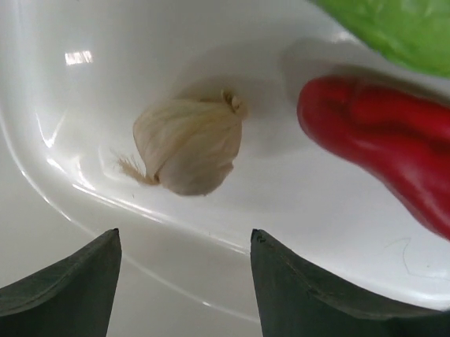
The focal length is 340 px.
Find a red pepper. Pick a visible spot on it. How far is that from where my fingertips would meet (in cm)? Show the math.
Where the fingertips would meet: pixel (170, 233), depth ≈ 14.9 cm
Red pepper: pixel (444, 159), depth ≈ 11.6 cm
Forward = object depth - fingertip depth = 11.6 - 14.9 = -3.3 cm
Right of the fingertips ≈ 9.6 cm
Down from the fingertips ≈ -2.9 cm
Distance = √(forward² + right² + down²) = √((-3.3)² + 9.6² + (-2.9)²) = 10.6 cm
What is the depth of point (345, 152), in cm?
12.0
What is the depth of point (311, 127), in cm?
12.4
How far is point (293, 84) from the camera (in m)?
0.142
